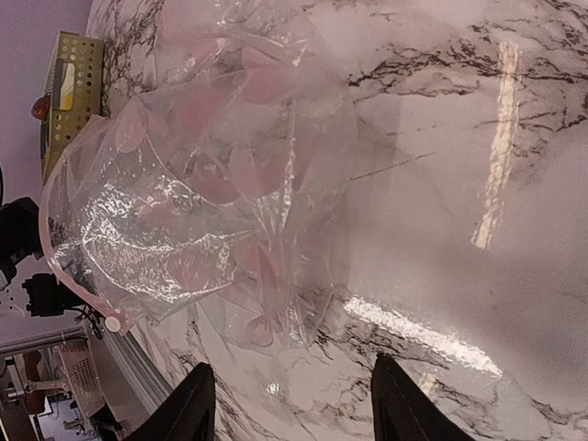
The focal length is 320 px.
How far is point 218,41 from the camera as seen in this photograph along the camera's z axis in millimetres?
191

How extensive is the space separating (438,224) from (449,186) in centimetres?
1.5

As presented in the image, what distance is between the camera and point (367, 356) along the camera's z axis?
0.449 feet

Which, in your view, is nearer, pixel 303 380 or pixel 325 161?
pixel 325 161

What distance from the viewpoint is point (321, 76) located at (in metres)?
0.138

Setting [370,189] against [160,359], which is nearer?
[370,189]

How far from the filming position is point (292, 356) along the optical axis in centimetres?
17.2

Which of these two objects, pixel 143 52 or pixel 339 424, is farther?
pixel 143 52

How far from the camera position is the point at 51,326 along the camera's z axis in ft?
2.346

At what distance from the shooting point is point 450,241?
0.353 feet

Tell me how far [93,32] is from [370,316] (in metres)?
0.690

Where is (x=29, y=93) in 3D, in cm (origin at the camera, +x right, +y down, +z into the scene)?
(-62.7, -30.5, 55.4)

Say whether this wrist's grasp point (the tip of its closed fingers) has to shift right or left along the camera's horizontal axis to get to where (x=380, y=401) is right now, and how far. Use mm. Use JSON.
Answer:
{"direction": "right", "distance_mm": 28}

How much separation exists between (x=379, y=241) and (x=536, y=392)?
9.3cm

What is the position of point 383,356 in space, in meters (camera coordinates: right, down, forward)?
(0.044, 0.063, 0.131)

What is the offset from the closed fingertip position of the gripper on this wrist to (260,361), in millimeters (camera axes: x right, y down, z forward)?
(-18, 42, 99)

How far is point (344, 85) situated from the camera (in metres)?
0.132

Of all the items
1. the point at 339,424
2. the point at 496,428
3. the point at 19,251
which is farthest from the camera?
the point at 19,251

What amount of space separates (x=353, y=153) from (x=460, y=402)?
0.390 ft

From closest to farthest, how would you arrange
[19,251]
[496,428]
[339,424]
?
[496,428]
[339,424]
[19,251]

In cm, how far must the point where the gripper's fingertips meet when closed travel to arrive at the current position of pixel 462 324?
6.9

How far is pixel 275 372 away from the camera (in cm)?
18.4

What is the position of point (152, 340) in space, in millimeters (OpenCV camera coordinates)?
(-160, 145, 335)

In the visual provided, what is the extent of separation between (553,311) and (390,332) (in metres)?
0.070

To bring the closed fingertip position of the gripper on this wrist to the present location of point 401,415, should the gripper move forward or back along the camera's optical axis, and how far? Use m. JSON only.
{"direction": "back", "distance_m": 0.027}

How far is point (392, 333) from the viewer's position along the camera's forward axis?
0.127m
